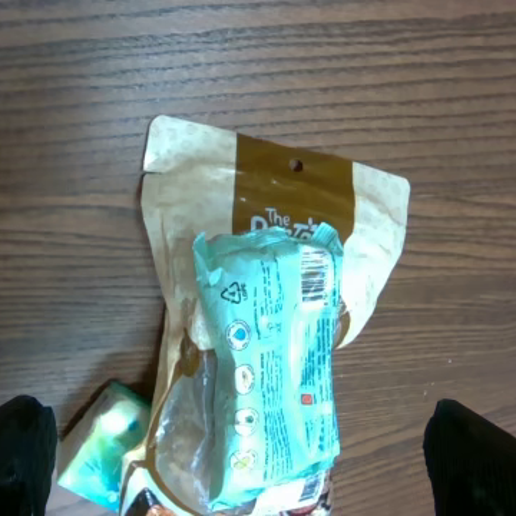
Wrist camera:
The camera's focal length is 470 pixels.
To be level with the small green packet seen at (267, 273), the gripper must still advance 11 centimeters.
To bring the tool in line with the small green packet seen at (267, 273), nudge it right.
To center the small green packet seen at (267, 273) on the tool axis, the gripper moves 2 centimeters right and 2 centimeters down.
